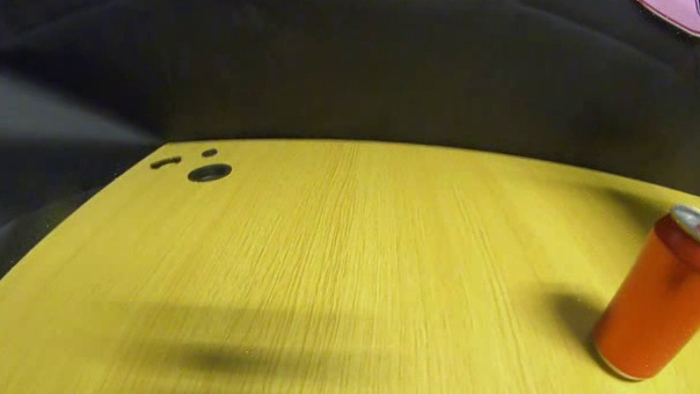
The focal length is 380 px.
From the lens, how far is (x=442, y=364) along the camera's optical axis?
17.9 centimetres

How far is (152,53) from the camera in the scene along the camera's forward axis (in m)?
0.408

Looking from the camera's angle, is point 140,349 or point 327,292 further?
point 327,292

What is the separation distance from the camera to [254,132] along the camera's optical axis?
0.503 m

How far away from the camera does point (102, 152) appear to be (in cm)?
48.0

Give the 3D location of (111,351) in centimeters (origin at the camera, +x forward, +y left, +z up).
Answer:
(17.1, 14.4, -9.6)

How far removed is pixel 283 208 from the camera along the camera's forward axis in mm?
341

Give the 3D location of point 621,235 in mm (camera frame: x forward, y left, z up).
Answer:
(333, -302, -25)

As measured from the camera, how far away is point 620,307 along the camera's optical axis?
0.572 ft

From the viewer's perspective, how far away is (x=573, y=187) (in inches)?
17.06

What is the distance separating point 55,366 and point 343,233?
9.55 inches

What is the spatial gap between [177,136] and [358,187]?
29.6 cm

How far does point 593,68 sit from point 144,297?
0.562 m

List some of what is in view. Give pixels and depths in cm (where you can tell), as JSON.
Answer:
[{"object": "wooden table", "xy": [335, 297], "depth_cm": 22.8}, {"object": "orange-red pop can", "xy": [666, 294]}]

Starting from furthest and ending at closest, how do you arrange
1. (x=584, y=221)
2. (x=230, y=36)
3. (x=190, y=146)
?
(x=190, y=146) > (x=230, y=36) > (x=584, y=221)

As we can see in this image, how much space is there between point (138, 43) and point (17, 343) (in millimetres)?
418

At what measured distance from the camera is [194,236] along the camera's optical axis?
11.48 inches

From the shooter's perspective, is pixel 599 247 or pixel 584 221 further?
pixel 584 221
